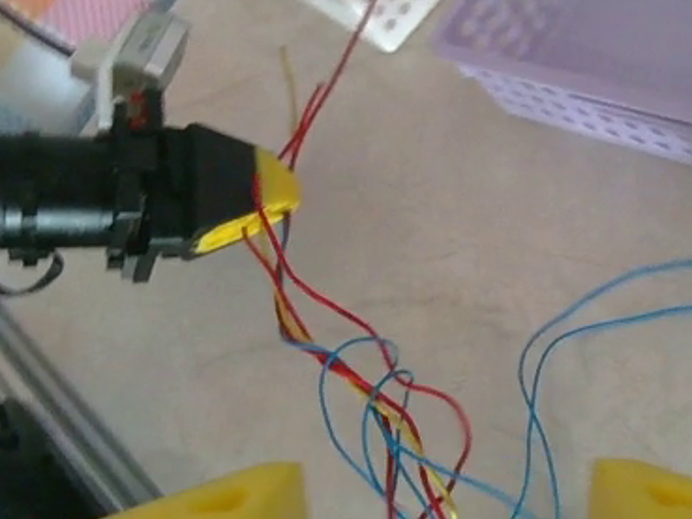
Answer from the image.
point (424, 310) z-depth: 436 millimeters.
farther one between point (201, 32) and point (402, 415): Point (201, 32).
depth order point (407, 197) vs point (8, 323) - farther: Point (8, 323).
far object point (567, 100) vs point (49, 296): Point (49, 296).
est. distance point (424, 310) to point (49, 296): 379 millimeters.
